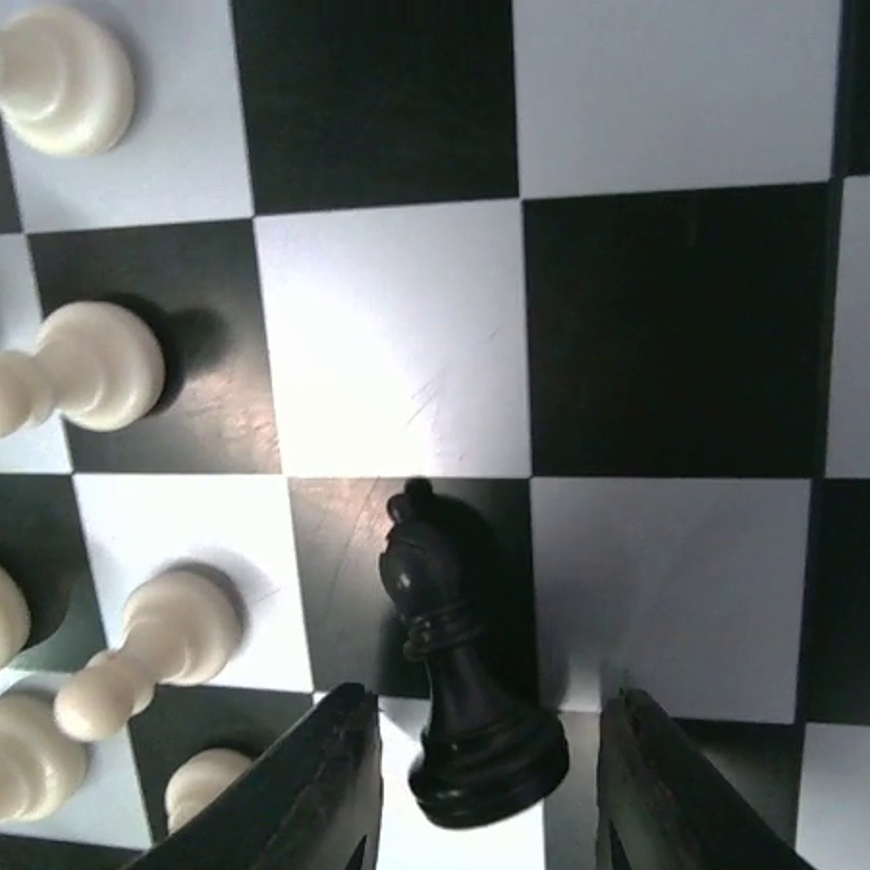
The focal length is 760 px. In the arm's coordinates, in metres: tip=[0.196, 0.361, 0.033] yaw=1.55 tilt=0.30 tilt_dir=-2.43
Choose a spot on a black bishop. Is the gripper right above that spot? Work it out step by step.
Black bishop: at (456, 656)
Where the gripper would land: (499, 716)
Offset right in the image ~ -0.005 m
Offset up in the image ~ 0.010 m
Image right, in the arm's axes = (cos(yaw), sin(yaw)) = (cos(1.55), sin(1.55)) = (0.021, 1.000)
Image up, in the arm's axes = (-sin(yaw), cos(yaw)) = (-1.000, 0.021)
Move = offset right * image right + offset up * image up = -0.005 * (0.021, 1.000) + 0.010 * (-1.000, 0.021) = (-0.010, -0.005) m
New position = tip + move = (0.196, 0.361) + (-0.010, -0.005) = (0.186, 0.356) m
Distance to move = sqrt((-0.010)**2 + (-0.005)**2) = 0.011 m
Lined up (within 0.02 m)? 0.011 < 0.02, so yes
